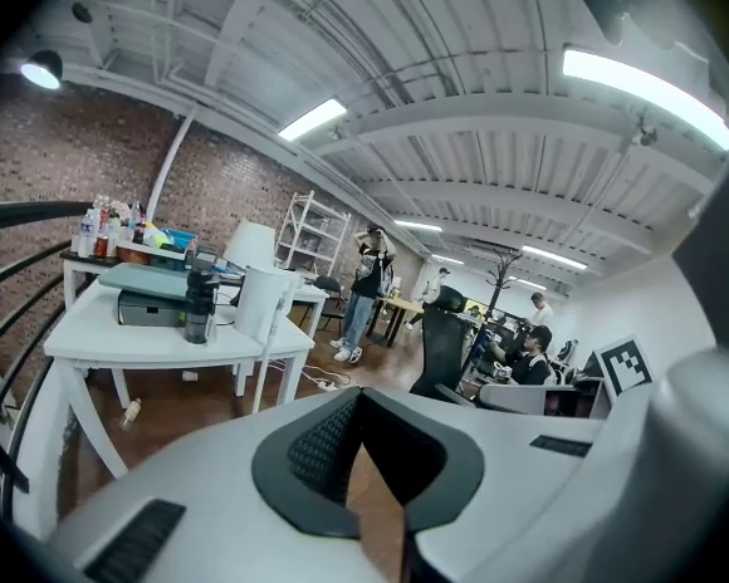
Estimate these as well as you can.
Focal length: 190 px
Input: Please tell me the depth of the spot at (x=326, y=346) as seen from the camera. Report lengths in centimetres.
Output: 230.0 cm
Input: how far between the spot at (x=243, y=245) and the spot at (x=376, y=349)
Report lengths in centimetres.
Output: 238.5 cm
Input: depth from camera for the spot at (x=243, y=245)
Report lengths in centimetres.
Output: 63.8 cm
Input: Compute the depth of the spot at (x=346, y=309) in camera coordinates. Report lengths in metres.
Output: 2.235 m
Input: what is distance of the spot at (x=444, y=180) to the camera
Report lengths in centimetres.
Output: 290.9 cm
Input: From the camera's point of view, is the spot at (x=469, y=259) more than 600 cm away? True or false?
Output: False
